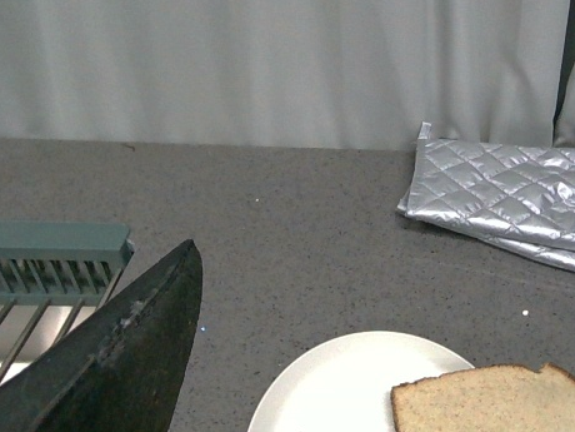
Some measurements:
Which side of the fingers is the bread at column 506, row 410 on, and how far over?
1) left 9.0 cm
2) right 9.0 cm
2) right 9.0 cm
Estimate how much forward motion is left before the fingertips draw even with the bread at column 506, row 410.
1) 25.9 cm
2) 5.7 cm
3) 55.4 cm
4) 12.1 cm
4) 12.1 cm
